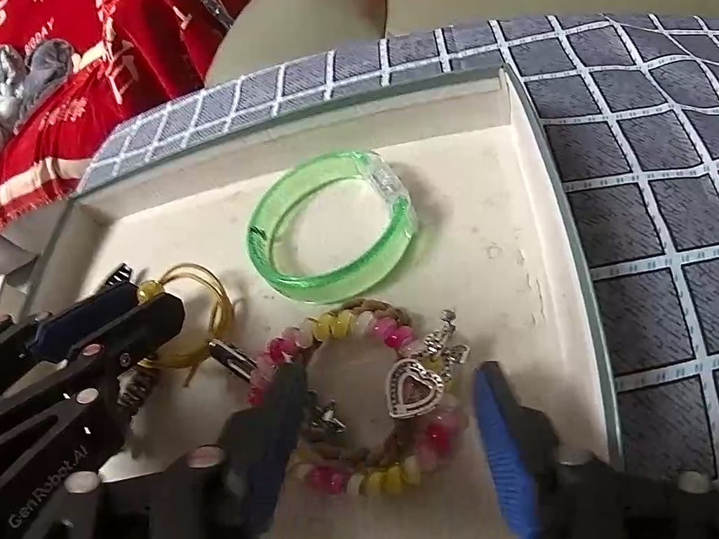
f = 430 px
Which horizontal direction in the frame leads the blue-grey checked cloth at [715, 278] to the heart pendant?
left

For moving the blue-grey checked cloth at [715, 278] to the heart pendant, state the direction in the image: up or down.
down

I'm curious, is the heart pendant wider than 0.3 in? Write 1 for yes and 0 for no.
1

